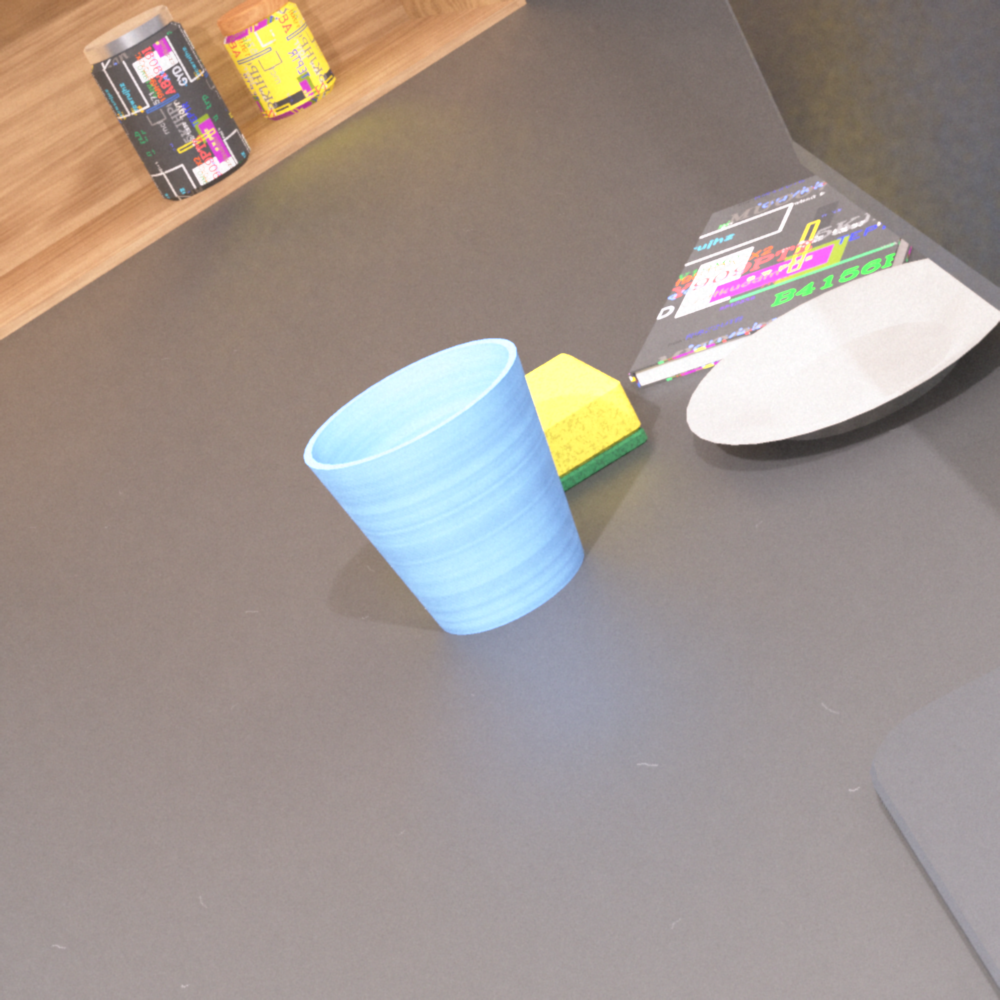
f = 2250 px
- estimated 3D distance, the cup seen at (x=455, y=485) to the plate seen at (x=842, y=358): 19 cm
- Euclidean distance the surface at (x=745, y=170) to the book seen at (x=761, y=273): 21 cm
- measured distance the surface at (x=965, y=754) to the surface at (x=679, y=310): 47 cm
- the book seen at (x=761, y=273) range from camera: 104 cm
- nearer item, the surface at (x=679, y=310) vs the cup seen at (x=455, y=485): The cup seen at (x=455, y=485)
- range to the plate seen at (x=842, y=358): 92 cm
